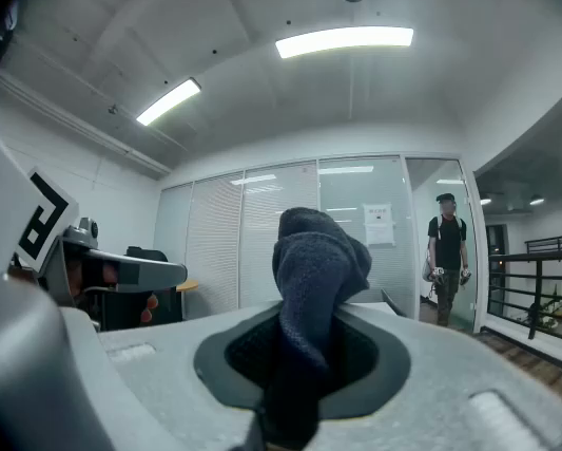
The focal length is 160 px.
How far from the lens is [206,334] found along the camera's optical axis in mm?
59

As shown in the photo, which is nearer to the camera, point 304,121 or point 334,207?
point 334,207

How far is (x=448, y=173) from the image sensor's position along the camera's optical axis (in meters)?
1.450

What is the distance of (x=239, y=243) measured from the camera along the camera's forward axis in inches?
86.34

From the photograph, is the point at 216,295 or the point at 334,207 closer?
the point at 334,207

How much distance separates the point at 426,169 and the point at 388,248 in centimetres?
125.3

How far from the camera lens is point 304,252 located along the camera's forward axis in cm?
9.5

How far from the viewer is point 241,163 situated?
7.932 ft

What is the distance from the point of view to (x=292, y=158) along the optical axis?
2.135 metres

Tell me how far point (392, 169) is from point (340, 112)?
3.953ft

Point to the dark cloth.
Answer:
(315, 273)

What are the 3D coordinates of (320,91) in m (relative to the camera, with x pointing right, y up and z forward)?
(0.572, 2.183, 2.085)

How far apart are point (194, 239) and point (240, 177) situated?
4.065ft

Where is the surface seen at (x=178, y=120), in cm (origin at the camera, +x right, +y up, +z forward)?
(-207.9, 203.1, 261.1)

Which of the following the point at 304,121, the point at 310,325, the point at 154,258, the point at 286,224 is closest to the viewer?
the point at 310,325

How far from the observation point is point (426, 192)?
1.534 metres

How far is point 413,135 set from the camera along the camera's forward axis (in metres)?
1.609

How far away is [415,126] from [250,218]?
9.101 feet
